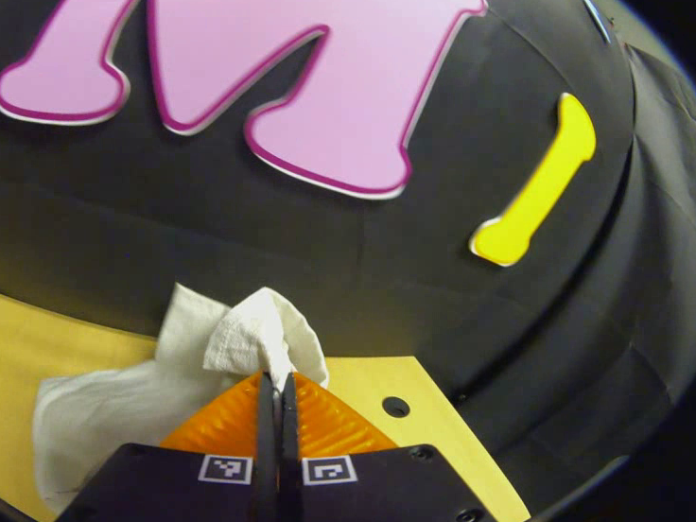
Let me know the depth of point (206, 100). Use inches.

Close to 6.3 inches.

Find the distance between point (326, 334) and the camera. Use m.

It's roughly 0.402 meters from the lens.

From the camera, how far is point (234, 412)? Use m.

About 0.094 meters.

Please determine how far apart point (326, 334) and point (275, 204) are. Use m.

They're about 0.233 meters apart.

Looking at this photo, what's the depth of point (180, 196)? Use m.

It's roughly 0.205 meters from the lens.

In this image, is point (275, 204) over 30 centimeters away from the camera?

No

